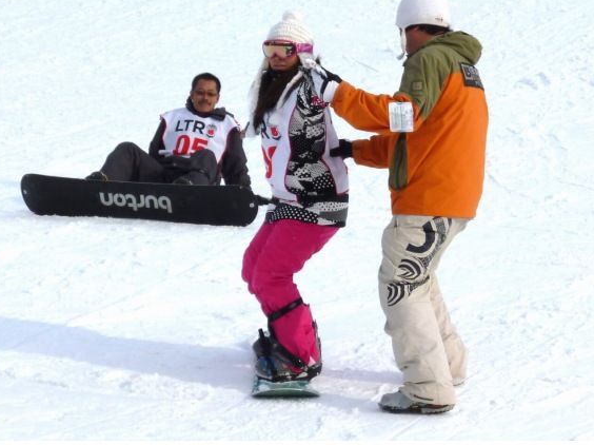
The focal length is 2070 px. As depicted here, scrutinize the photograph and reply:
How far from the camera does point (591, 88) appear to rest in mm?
20419

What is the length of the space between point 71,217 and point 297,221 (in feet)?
19.3

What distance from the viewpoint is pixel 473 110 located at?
312 inches

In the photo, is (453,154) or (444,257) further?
(444,257)

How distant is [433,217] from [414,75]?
627 millimetres

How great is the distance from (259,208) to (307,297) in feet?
12.4

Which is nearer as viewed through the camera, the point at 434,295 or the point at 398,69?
the point at 434,295

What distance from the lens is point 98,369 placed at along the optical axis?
9.20 meters

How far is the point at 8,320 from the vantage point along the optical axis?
10.5m

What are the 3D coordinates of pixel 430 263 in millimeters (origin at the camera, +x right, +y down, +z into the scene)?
(518, 158, 8042)

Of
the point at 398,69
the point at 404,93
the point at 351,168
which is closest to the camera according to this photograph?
the point at 404,93

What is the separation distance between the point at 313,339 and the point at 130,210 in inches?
208

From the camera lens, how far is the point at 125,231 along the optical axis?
44.8 feet

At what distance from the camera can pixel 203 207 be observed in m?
13.9

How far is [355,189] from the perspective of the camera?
52.3 feet

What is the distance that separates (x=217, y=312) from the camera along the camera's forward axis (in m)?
10.8

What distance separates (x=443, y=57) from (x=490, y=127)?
10792mm

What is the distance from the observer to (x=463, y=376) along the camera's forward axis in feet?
28.9

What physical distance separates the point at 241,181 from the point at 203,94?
0.69 m

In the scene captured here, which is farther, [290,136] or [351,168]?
[351,168]

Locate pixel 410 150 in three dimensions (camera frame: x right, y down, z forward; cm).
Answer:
(43, -28, 792)

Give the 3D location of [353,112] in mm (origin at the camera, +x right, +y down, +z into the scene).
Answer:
(208, -407, 7639)

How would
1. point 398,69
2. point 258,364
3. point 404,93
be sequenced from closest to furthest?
point 404,93
point 258,364
point 398,69
